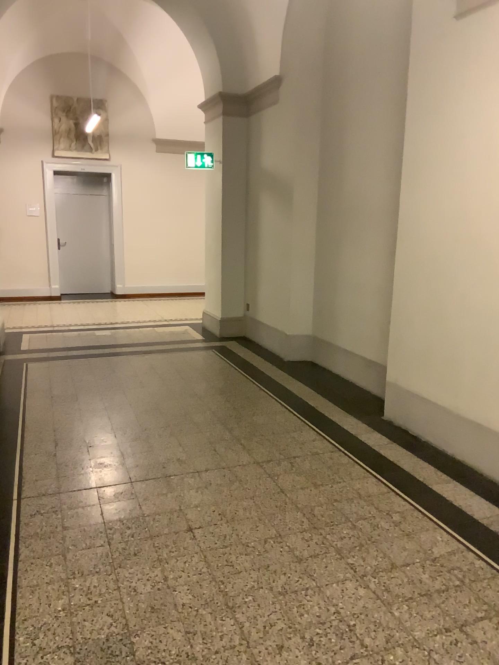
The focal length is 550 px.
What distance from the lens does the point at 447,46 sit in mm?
3529

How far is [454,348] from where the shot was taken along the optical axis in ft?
11.9

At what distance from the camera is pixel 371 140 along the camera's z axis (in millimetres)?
4738

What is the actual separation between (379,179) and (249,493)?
2933 millimetres

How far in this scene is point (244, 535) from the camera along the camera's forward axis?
2.73 metres

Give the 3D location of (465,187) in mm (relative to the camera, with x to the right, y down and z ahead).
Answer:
(1350, -861, 3434)

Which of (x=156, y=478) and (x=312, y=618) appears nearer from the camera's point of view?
(x=312, y=618)

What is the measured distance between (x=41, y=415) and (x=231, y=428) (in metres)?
1.47

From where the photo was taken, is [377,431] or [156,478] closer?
[156,478]

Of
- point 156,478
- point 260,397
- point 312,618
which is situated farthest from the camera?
point 260,397

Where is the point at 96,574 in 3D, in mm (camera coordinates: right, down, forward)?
(-663, 1085, 2402)

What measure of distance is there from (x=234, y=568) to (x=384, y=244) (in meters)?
3.21

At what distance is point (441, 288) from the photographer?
12.2 feet

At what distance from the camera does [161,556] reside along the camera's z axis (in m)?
2.55

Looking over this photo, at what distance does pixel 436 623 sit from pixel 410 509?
878 mm

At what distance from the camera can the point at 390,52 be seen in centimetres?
448

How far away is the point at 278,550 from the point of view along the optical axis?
2.60m

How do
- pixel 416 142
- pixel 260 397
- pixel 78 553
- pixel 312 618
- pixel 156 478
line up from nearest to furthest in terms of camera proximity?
pixel 312 618 → pixel 78 553 → pixel 156 478 → pixel 416 142 → pixel 260 397

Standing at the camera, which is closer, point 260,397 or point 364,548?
point 364,548

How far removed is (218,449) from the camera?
3746 millimetres

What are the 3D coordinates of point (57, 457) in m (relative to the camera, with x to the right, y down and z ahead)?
(-1.22, 0.85, 3.53)

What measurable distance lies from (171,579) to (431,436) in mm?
2208

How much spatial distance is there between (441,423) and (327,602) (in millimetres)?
1842
